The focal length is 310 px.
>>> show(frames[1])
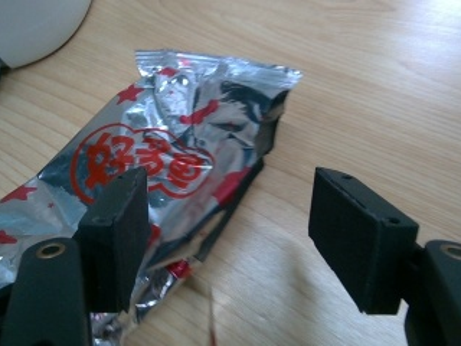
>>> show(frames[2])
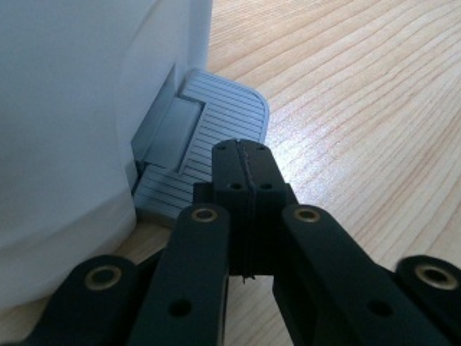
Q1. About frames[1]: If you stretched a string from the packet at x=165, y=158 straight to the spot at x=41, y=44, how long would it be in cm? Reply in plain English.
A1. Close to 13.8 centimeters.

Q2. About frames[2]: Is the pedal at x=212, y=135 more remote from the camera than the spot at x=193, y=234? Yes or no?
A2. yes

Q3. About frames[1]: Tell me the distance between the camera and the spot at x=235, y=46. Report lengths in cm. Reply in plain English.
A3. It's roughly 19.8 centimeters from the lens.

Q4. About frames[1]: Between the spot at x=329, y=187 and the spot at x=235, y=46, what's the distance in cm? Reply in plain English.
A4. Close to 13.8 centimeters.

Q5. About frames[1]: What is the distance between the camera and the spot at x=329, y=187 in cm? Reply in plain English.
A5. The spot at x=329, y=187 sits about 9.0 centimeters away.

